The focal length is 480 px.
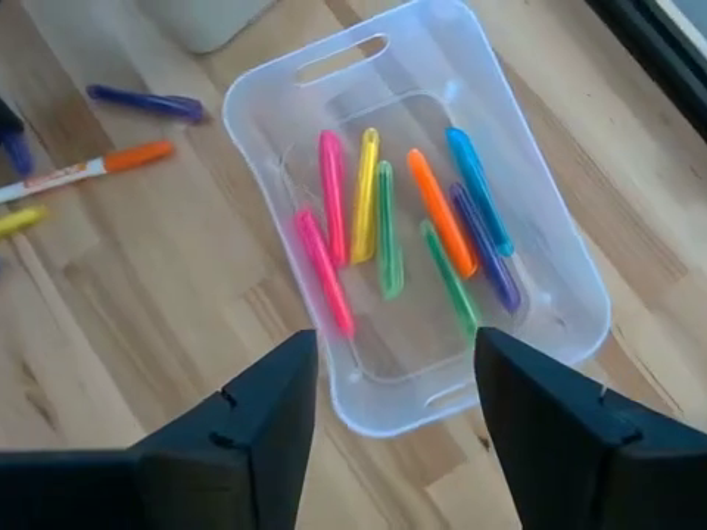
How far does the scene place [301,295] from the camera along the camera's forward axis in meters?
0.312

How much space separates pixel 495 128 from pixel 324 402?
8.22 inches

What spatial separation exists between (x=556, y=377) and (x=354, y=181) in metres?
0.250

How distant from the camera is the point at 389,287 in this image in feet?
1.008

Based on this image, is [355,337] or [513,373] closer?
[513,373]

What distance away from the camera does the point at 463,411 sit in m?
0.296

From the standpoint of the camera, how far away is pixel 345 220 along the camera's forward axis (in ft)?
1.021

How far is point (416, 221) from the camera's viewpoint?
31.0 centimetres

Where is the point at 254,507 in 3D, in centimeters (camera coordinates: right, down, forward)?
(-1.3, 3.1, 6.1)

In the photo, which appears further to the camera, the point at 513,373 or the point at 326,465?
the point at 326,465

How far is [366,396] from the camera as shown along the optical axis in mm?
302

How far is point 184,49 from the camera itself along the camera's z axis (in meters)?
0.335

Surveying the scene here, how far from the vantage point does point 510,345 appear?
9.4cm

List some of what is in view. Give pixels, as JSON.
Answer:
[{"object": "clear bin", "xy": [547, 280]}]

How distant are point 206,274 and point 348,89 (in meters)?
0.157

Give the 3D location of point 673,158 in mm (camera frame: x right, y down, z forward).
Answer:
(202, -67, 299)

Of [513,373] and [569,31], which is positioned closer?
[513,373]

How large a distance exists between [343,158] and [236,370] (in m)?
0.156
